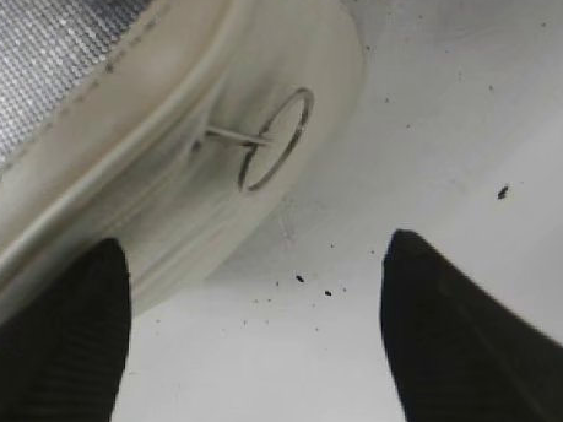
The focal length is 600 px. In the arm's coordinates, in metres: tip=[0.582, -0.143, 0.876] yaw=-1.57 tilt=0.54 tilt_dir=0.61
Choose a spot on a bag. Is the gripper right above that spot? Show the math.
Bag: at (111, 108)
Spot straight below the gripper: (340, 233)
Offset right in the image ~ -0.015 m
Offset up in the image ~ 0.034 m
Image right, in the arm's axes = (cos(yaw), sin(yaw)) = (cos(-1.57), sin(-1.57)) = (0.001, -1.000)
Image up, in the arm's axes = (-sin(yaw), cos(yaw)) = (1.000, 0.001)
Move = offset right * image right + offset up * image up = -0.015 * (0.001, -1.000) + 0.034 * (1.000, 0.001) = (0.034, 0.015) m
New position = tip + move = (0.582, -0.143) + (0.034, 0.015) = (0.616, -0.128) m
Distance to move = sqrt(0.034**2 + 0.015**2) = 0.037 m
Lined up (within 0.02 m)? 0.037 >= 0.02, so no
